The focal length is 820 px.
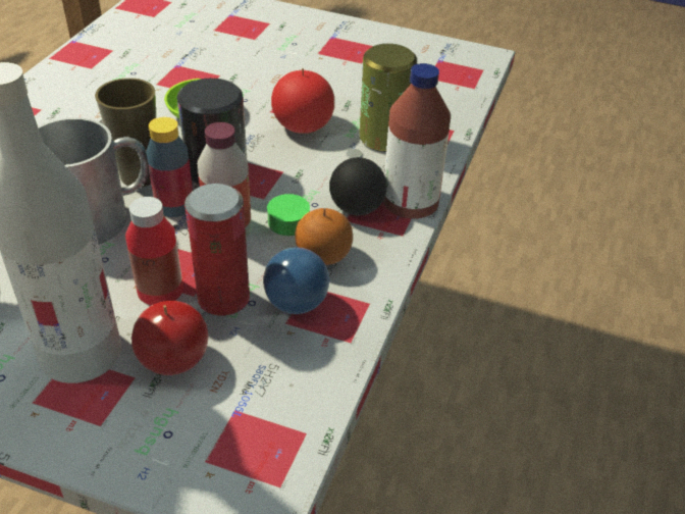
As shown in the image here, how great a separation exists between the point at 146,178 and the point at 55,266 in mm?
280

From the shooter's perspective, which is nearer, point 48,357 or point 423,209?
point 48,357

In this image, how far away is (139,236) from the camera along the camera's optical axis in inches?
30.88

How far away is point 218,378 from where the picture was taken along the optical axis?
2.538 ft

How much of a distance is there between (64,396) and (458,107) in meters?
0.651

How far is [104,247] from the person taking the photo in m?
0.902

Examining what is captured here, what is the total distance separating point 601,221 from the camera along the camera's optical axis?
6.309ft

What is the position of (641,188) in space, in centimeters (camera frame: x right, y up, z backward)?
(75.1, 17.3, -202.4)

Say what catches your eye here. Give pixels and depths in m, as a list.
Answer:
- can [382,90]: 0.984 m
- cup [127,119]: 0.906 m
- ball [296,280]: 0.791 m
- bottle [417,146]: 0.883 m

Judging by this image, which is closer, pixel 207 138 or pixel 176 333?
pixel 176 333

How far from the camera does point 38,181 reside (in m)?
0.630

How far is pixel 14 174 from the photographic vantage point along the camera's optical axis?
0.624 metres

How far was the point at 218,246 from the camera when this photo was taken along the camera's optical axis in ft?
2.501

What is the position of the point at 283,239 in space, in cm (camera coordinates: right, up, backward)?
(-6.6, 2.0, -92.0)

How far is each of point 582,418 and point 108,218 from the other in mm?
987

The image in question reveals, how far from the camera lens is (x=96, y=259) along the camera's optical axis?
705 millimetres

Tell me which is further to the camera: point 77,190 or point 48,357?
point 48,357

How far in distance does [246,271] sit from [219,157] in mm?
125
